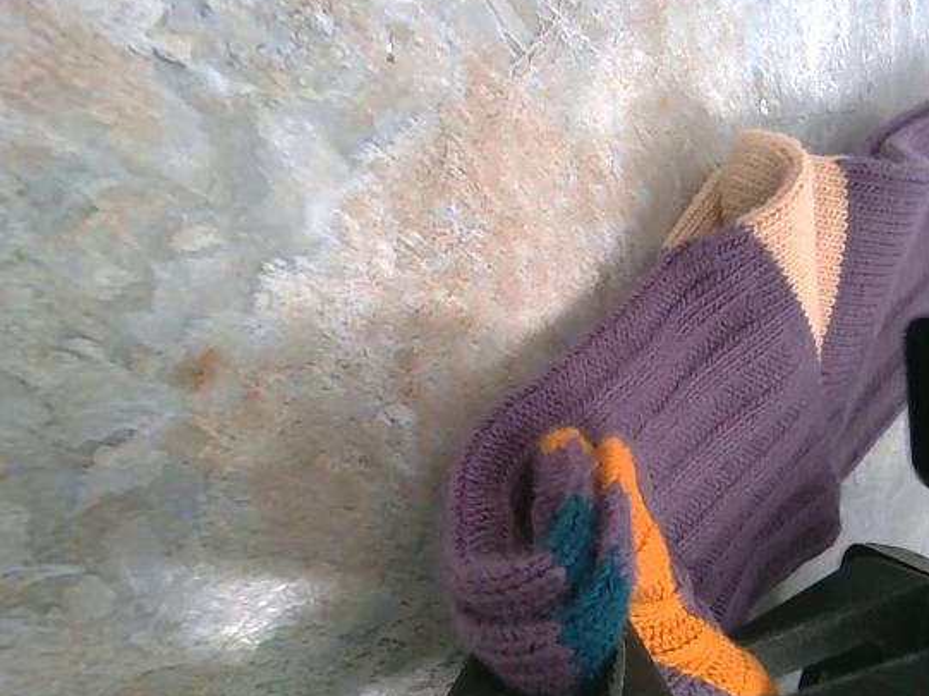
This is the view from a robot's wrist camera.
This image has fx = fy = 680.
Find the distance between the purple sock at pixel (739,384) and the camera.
12.1 centimeters
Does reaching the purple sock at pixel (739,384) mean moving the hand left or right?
Right
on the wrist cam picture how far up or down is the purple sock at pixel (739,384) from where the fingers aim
2.0 centimeters up
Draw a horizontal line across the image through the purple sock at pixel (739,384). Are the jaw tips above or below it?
Below
